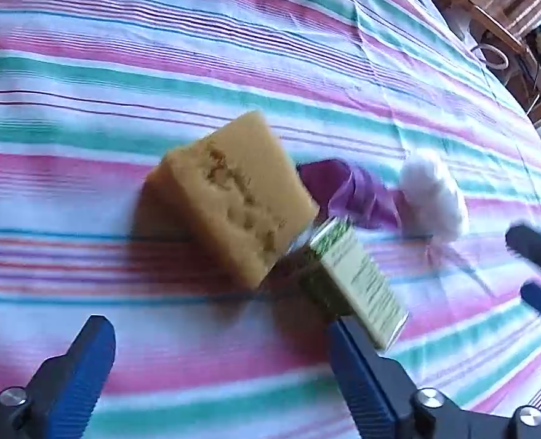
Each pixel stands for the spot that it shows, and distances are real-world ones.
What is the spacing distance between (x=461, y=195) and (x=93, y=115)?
0.259 metres

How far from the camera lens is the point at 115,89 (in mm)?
194

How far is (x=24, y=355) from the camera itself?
12.2 cm

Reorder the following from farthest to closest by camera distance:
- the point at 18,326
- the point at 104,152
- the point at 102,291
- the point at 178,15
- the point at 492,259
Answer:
1. the point at 492,259
2. the point at 178,15
3. the point at 104,152
4. the point at 102,291
5. the point at 18,326

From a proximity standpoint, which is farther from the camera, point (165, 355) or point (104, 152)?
point (104, 152)

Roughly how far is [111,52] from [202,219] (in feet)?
0.425

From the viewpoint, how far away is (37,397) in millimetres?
66

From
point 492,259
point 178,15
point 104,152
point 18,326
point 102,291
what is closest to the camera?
point 18,326

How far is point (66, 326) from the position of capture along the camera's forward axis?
0.449 feet

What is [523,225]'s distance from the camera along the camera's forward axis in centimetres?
18.5

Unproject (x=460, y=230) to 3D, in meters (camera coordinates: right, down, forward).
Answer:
(0.149, 0.008, 0.270)

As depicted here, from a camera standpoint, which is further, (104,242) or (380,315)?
(380,315)

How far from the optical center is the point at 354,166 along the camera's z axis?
0.218 metres

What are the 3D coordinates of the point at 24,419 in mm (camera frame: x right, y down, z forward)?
(-51, 44, 60)

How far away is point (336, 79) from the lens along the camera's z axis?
30.5 centimetres

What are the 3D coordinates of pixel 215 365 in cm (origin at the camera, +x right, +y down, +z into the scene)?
(-2.4, 6.8, 16.5)

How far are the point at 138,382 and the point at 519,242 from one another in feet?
0.687

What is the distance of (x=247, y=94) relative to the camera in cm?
24.5

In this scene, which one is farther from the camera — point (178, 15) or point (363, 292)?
point (178, 15)

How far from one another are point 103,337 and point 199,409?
0.245 ft

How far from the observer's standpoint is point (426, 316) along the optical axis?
9.90 inches

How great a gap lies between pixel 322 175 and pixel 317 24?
0.181m
